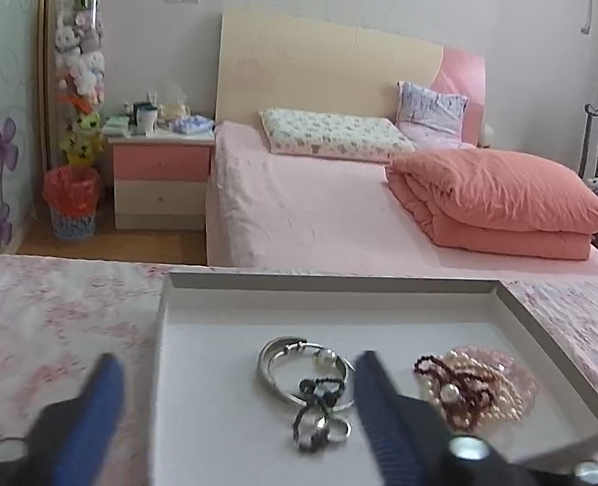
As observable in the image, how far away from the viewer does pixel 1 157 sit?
4.915ft

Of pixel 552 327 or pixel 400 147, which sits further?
pixel 400 147

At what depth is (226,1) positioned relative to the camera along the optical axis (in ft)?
6.398

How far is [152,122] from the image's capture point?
190.6 centimetres

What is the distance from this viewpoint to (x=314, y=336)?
35.9 cm

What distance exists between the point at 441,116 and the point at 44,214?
210.6 cm

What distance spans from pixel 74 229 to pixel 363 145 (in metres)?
1.315

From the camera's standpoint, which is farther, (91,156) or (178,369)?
(91,156)

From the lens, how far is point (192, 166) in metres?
1.930

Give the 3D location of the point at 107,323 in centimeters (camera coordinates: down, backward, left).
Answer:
(6.5, -33.3, 15.2)

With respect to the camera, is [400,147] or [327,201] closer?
[327,201]

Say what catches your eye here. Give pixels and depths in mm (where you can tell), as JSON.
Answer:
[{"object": "shallow white box tray", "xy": [212, 470], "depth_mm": 233}, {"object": "red-lined bin", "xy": [72, 202], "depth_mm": 1764}, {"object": "dark red bead string", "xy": [475, 385]}, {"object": "folded orange quilt", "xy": [497, 206], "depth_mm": 1229}, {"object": "ring", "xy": [316, 418]}, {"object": "pink nightstand", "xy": [160, 177], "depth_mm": 1920}]

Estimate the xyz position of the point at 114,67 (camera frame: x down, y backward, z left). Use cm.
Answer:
(-87.9, -196.9, 88.6)

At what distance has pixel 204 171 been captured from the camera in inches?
76.84

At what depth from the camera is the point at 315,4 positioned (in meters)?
2.045

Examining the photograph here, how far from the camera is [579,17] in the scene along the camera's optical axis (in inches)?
91.79

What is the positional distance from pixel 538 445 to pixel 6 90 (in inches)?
77.49

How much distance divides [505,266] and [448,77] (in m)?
1.422
